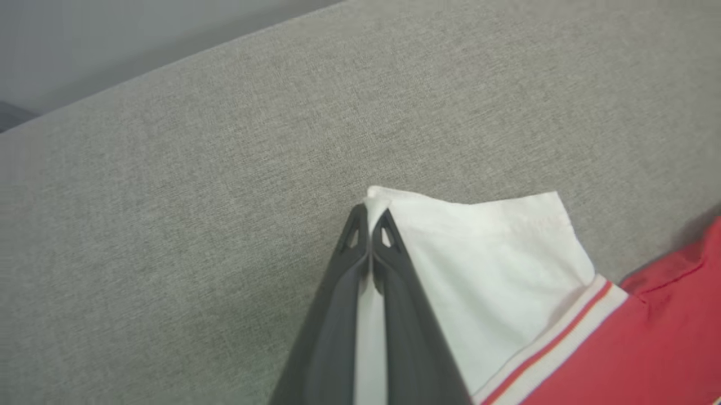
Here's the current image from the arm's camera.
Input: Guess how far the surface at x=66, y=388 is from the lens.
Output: About 4.6 in from the camera.
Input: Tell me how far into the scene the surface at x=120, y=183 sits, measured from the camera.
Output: It's roughly 5.4 in from the lens.
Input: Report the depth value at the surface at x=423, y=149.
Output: Roughly 5.7 in.
